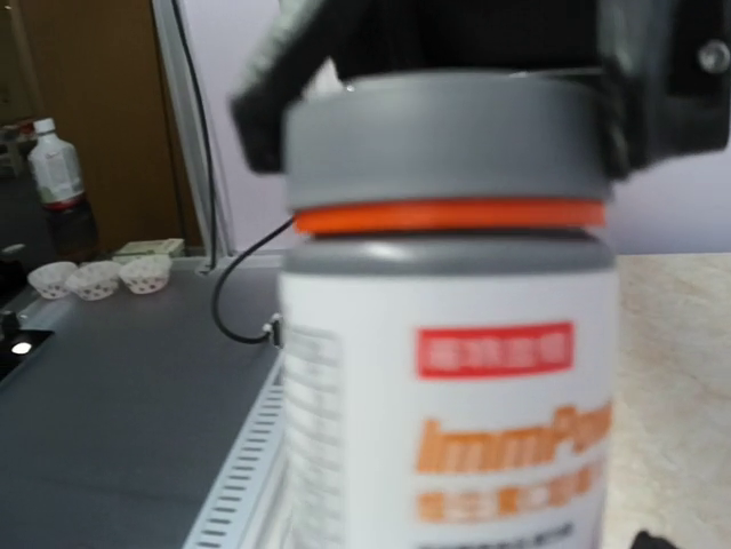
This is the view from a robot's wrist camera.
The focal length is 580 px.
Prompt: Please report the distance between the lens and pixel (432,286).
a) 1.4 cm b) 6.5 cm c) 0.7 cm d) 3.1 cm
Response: b

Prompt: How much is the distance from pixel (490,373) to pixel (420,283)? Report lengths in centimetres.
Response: 1.3 cm

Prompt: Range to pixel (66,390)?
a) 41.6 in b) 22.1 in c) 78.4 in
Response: b

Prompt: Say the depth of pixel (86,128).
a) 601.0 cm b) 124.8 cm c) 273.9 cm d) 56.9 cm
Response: b

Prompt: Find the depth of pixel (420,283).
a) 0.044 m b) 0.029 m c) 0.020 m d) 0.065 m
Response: d

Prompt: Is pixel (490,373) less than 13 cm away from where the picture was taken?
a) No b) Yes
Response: b

